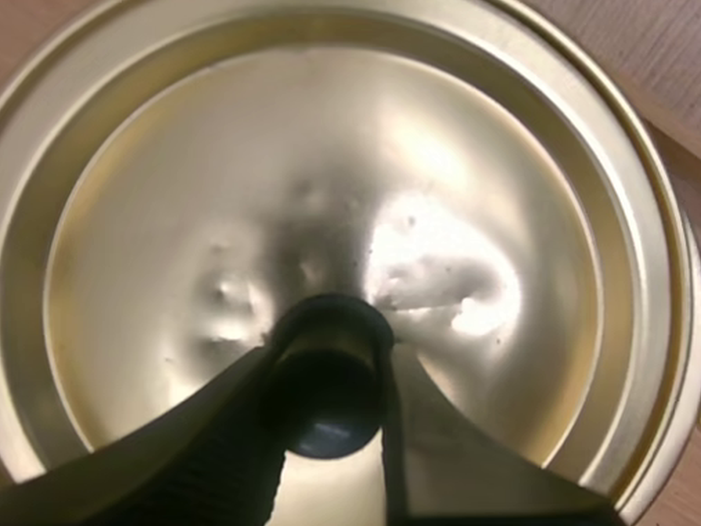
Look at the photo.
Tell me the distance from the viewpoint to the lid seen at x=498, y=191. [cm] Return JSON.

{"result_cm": 13.6}

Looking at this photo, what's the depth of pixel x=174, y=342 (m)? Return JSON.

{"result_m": 0.147}

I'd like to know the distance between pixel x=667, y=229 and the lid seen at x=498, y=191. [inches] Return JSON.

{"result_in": 1.7}

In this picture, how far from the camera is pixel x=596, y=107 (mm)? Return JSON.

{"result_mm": 126}

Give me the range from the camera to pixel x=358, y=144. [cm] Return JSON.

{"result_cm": 13.6}

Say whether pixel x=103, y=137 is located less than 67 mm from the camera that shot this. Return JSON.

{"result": false}

